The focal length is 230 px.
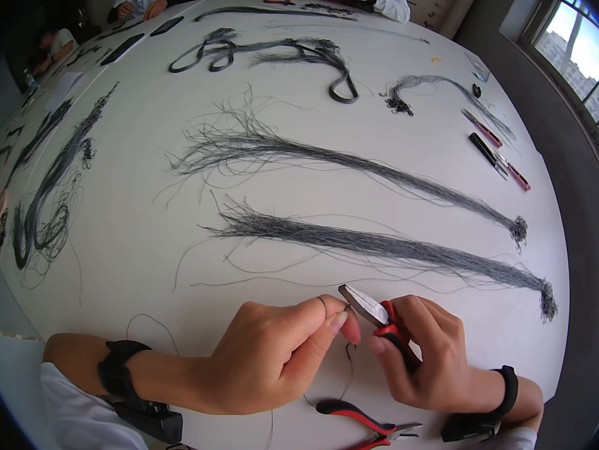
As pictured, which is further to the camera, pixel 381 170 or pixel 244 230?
pixel 381 170

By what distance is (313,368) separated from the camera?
4.48 inches

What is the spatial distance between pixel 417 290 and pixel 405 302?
78 millimetres

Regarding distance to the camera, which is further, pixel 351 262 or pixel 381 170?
pixel 381 170

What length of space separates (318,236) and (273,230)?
0.133 feet

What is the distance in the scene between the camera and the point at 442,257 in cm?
20.9

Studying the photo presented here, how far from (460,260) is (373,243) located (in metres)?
0.11

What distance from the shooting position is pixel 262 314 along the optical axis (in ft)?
0.40

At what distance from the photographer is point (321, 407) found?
152 millimetres

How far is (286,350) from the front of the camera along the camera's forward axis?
0.11 meters

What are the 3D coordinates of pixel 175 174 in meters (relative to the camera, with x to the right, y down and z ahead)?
(-0.138, -0.056, 0.226)

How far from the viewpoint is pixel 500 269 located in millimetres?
210

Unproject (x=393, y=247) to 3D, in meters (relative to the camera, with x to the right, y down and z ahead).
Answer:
(0.091, 0.022, 0.211)

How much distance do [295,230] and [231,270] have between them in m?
0.07

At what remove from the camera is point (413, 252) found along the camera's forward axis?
212 millimetres

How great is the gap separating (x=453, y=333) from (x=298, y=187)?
18.8cm

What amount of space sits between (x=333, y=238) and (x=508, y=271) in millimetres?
255

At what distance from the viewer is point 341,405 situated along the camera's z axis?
15.4 cm

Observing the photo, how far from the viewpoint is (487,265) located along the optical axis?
0.691ft

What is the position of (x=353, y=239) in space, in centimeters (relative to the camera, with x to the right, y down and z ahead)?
(5.0, 1.4, 20.9)
